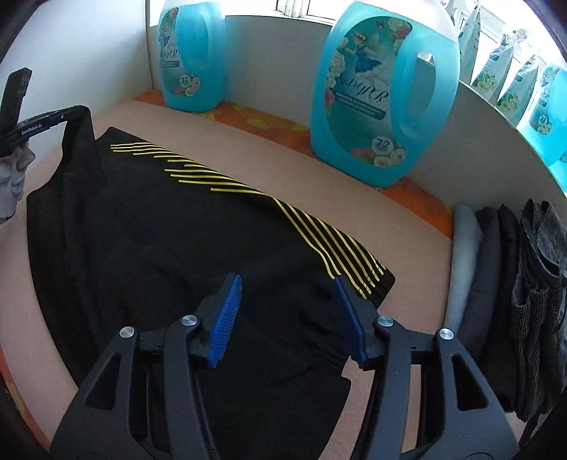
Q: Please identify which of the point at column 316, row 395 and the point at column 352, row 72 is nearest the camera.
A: the point at column 316, row 395
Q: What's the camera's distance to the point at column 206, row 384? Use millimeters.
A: 110 millimetres
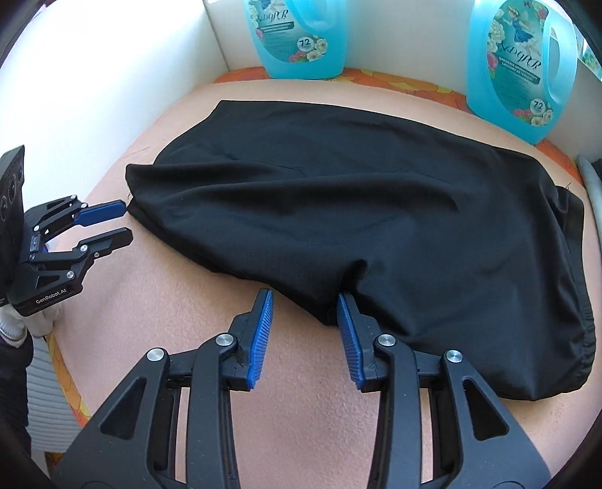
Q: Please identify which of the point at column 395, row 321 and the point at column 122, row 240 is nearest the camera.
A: the point at column 395, row 321
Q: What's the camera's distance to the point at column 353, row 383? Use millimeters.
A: 111 millimetres
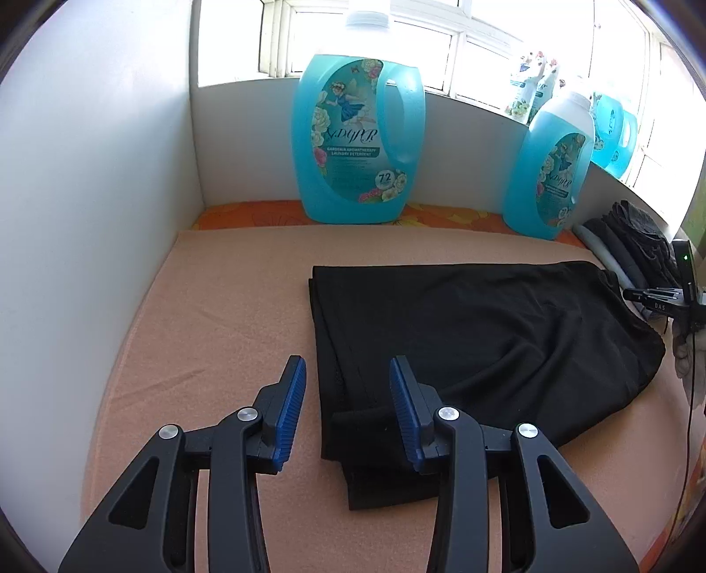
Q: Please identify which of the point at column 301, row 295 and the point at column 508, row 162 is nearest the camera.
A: the point at column 301, row 295
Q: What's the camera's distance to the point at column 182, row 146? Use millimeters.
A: 270 millimetres
